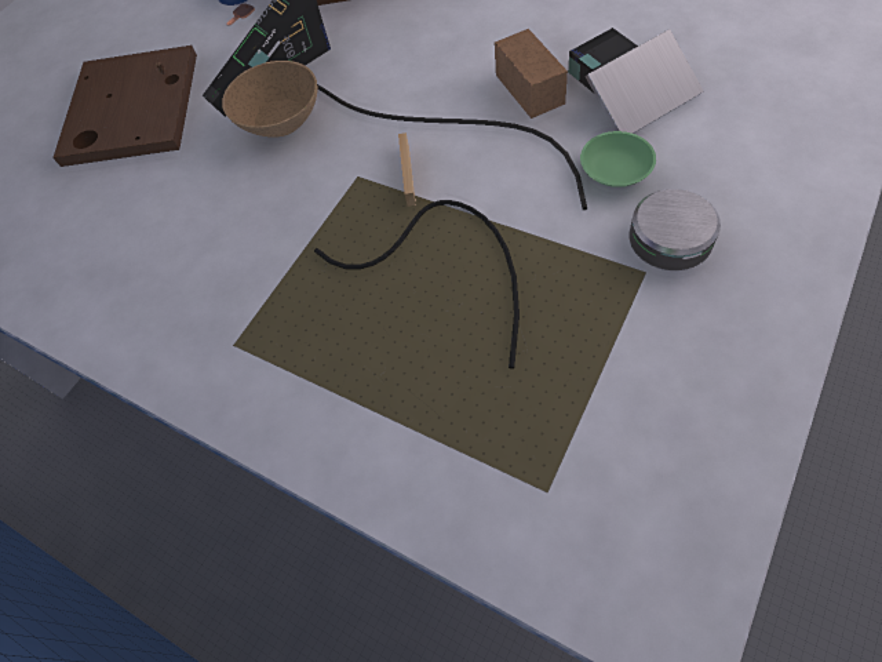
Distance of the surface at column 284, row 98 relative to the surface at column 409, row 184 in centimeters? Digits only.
25.0
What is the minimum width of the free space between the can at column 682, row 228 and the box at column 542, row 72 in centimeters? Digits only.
19.2
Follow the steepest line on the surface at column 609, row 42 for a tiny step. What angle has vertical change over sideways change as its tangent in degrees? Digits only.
0
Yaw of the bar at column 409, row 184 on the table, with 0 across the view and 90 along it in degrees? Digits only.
84
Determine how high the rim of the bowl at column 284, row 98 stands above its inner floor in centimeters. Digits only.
3.9
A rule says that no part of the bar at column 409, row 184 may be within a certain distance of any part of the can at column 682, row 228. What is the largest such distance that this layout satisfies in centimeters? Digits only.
23.9
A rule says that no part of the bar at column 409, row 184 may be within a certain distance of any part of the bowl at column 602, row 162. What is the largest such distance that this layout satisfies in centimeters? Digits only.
19.1
